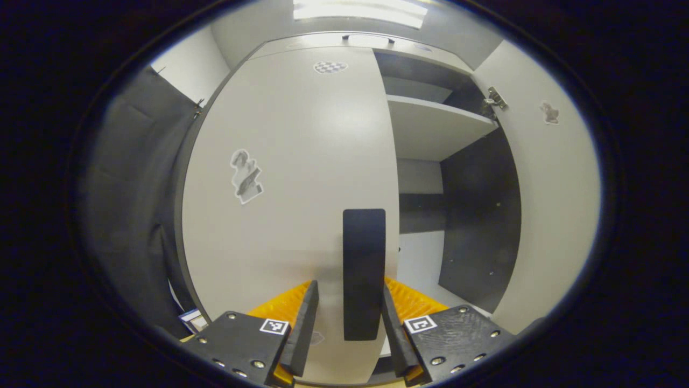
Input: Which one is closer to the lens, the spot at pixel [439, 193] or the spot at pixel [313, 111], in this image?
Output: the spot at pixel [313, 111]
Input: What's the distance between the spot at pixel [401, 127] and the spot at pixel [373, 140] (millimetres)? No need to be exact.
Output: about 239 mm
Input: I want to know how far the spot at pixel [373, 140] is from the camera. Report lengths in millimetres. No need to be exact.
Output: about 155 mm
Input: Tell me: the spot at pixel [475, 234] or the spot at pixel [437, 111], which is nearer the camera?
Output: the spot at pixel [437, 111]
